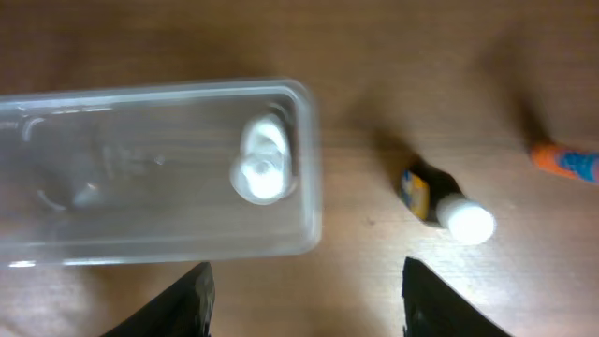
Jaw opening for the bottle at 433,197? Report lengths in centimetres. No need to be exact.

I'd estimate 4 cm.

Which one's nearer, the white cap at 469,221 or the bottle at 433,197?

The white cap, I think.

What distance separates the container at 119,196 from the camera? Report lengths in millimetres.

Maybe 335 mm.

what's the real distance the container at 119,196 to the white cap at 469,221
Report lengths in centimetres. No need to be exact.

Close to 34 cm.

